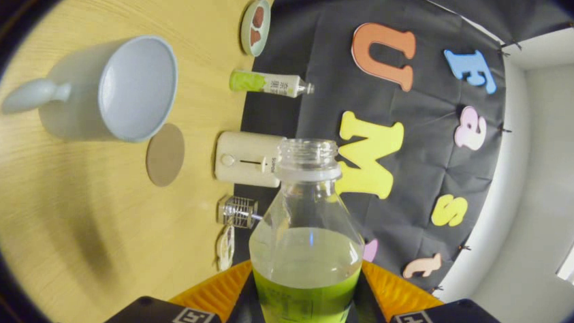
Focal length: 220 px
how far is the spot at [122, 178] from the spot at [412, 273] in real life
Use millimeters.
1309 millimetres.
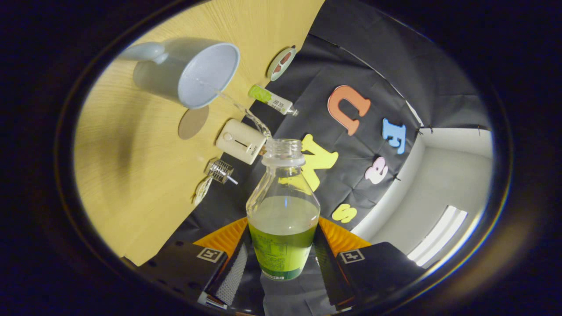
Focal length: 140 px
how far is the round brown coaster seen at [193, 123] from the green label seen at [282, 253] in real life
Use millimeters.
375 millimetres.
